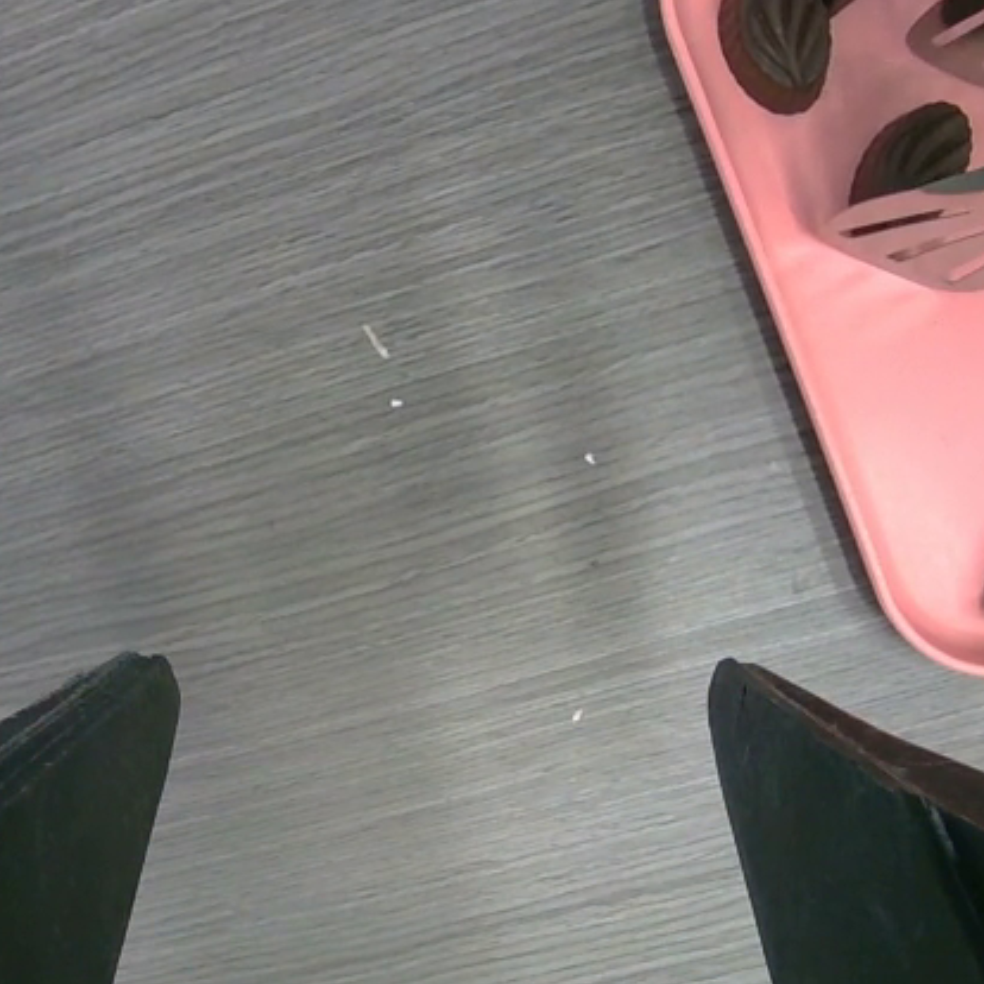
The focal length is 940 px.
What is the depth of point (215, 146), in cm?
25.4
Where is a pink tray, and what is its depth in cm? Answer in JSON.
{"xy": [951, 402], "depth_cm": 24.4}
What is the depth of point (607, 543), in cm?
25.9
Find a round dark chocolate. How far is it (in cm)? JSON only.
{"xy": [773, 27], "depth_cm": 22.5}
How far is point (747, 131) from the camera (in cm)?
24.0
